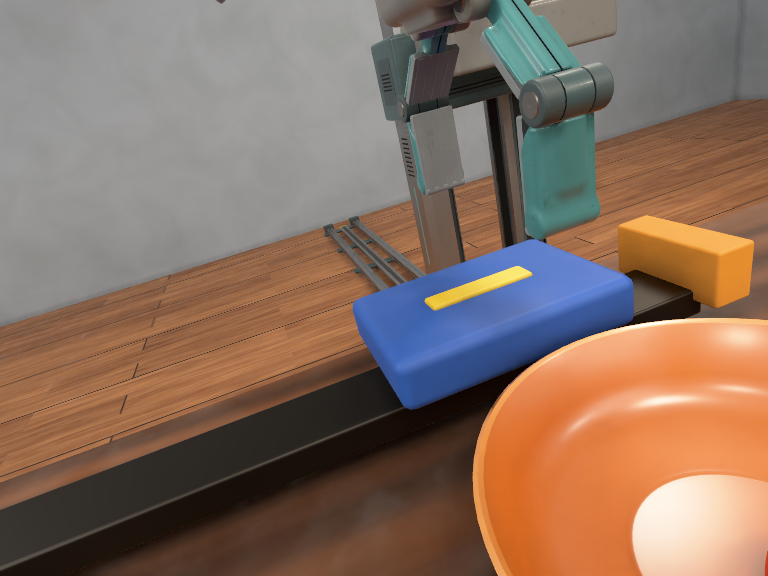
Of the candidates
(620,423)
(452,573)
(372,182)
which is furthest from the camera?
(372,182)

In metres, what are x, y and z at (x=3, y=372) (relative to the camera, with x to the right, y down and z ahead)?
(-2.008, 0.446, 2.486)

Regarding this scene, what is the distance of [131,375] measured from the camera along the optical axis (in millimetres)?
2117

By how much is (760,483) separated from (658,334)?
0.068m

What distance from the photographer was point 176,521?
22.3 centimetres

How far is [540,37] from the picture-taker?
15.5cm

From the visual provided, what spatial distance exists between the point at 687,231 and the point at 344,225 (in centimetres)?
332.1

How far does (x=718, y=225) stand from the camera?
415 mm

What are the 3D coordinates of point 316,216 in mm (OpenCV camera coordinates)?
(-521, -552, 3637)

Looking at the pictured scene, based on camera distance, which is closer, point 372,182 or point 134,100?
point 134,100

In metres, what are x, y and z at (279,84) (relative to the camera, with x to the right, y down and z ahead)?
(-0.722, -1.407, 3.257)

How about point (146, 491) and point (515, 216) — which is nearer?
point (146, 491)

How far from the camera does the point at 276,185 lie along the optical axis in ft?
11.390

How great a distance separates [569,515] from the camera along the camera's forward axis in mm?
183

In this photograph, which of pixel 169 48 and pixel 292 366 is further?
pixel 169 48

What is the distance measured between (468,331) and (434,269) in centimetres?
102.2

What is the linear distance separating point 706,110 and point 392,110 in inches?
180.02

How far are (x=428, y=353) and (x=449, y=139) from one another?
122 millimetres

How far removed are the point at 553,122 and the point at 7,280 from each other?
3.951 metres

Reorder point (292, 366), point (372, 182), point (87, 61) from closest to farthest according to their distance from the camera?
point (292, 366)
point (87, 61)
point (372, 182)

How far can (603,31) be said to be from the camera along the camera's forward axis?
904 mm

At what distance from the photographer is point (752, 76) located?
14.005 ft

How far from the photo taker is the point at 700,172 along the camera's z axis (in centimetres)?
284.7
